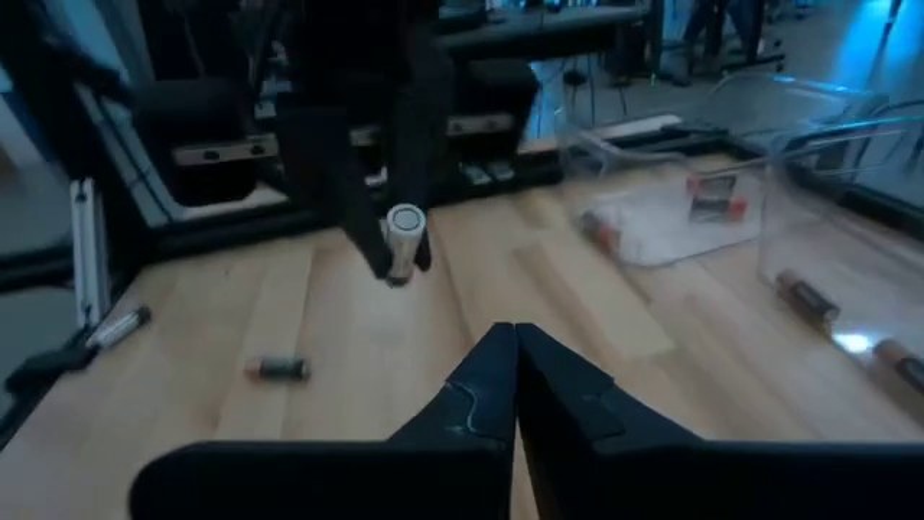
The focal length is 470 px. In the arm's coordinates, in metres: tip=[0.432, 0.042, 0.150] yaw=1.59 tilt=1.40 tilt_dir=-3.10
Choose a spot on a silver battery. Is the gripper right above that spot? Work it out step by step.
Silver battery: at (406, 218)
Going straight down, the gripper lands: below the image
Gap right in the image ~ -0.034 m
Gap up in the image ~ 0.085 m
Image right, in the arm's axes = (cos(yaw), sin(yaw)) = (cos(1.59), sin(1.59)) = (-0.019, 1.000)
Image up, in the arm's axes = (-sin(yaw), cos(yaw)) = (-1.000, -0.019)
Move = gap right * image right + gap up * image up = -0.034 * (-0.019, 1.000) + 0.085 * (-1.000, -0.019) = (-0.084, -0.036) m
New position = tip + move = (0.432, 0.042) + (-0.084, -0.036) = (0.348, 0.006) m
Length of the move = sqrt((-0.084)**2 + (-0.036)**2) = 0.091 m
Lined up (within 0.02 m)? 0.091 >= 0.02, so no
